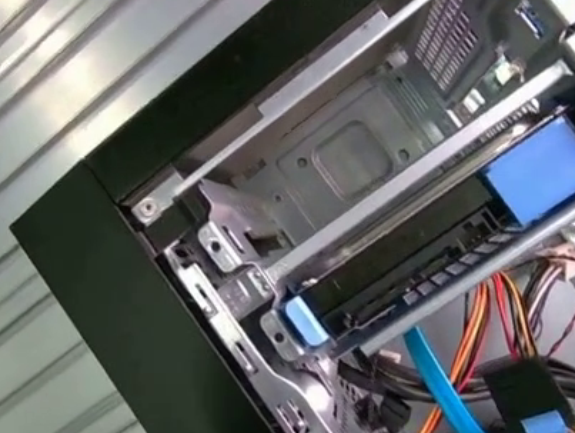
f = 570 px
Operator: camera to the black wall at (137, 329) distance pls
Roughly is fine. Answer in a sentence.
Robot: The black wall at (137, 329) lies at roughly 17 cm from the camera.
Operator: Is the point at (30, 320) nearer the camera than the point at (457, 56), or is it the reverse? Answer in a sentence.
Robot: Depth-wise, of the point at (30, 320) and the point at (457, 56), the nearer is the point at (457, 56).
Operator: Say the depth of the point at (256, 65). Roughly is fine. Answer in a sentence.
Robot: The point at (256, 65) appears at a camera distance of 17 cm.
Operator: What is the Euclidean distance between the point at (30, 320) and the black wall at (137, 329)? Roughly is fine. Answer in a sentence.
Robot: The estimated distance from the black wall at (137, 329) to the point at (30, 320) is 23 cm.
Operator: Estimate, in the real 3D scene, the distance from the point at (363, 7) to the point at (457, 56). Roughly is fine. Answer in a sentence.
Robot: The distance separating the point at (363, 7) and the point at (457, 56) is roughly 11 cm.
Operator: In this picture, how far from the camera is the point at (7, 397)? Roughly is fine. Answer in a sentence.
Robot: The depth of the point at (7, 397) is 36 cm.
